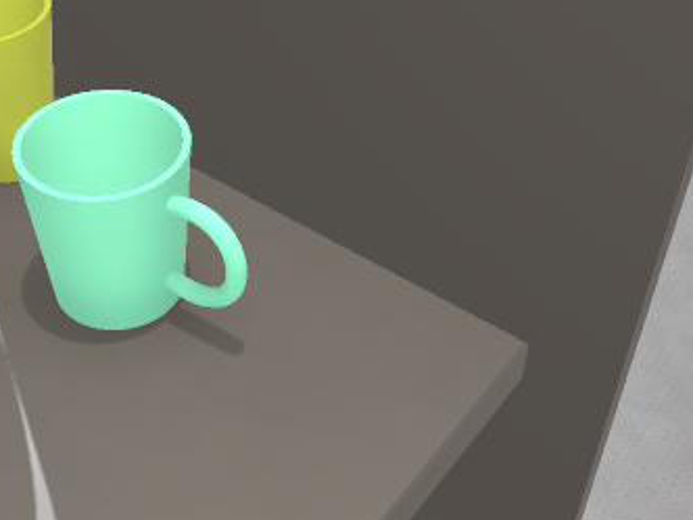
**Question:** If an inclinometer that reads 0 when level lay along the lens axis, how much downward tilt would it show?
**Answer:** Approx. 45 degrees

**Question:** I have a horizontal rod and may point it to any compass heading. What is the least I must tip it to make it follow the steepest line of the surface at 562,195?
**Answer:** Approx. 90 degrees

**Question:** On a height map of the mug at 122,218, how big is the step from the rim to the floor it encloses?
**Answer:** Approx. 9.0 centimetres

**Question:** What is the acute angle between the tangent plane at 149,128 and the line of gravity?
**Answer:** Approx. 5 degrees

